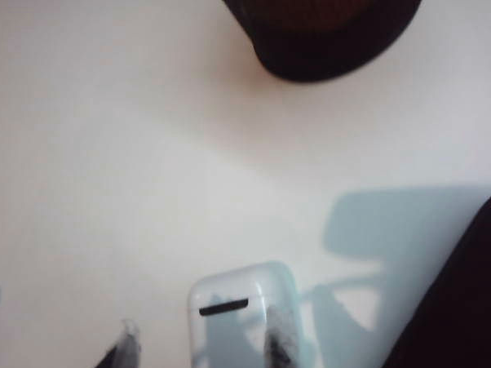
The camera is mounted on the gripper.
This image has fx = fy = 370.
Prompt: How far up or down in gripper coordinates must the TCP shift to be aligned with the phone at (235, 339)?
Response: Down: 3.2 cm.

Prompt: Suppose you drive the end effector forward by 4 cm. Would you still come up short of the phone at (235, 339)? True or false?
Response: False.

